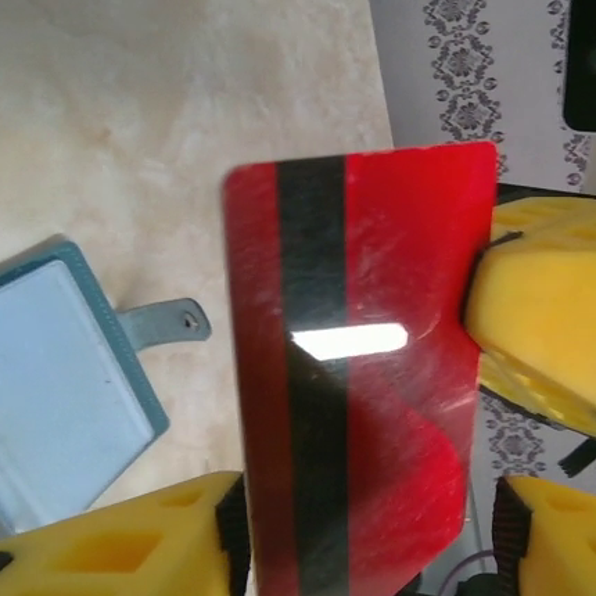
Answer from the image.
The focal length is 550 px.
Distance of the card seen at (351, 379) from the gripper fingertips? about 2.5 cm
